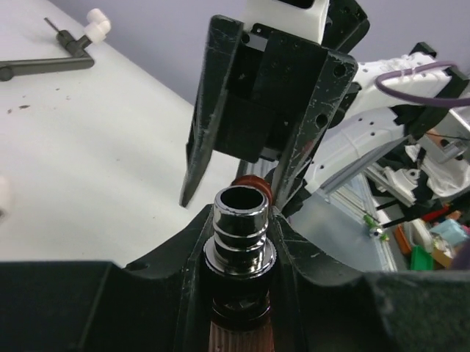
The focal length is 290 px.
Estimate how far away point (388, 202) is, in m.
1.44
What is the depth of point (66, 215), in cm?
38.8
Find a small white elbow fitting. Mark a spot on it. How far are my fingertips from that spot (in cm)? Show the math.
Where the fingertips would meet: at (240, 213), depth ≈ 14.9 cm
Small white elbow fitting: at (98, 27), depth ≈ 58.2 cm
Ahead = object depth - fingertip depth = 58.2 - 14.9 = 43.3 cm
Right of the fingertips ≈ -28.8 cm
Down from the fingertips ≈ -32.5 cm
Total distance = sqrt(ahead^2 + right^2 + down^2) = sqrt(43.3^2 + (-28.8)^2 + (-32.5)^2) = 61.3 cm
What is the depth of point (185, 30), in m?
0.71
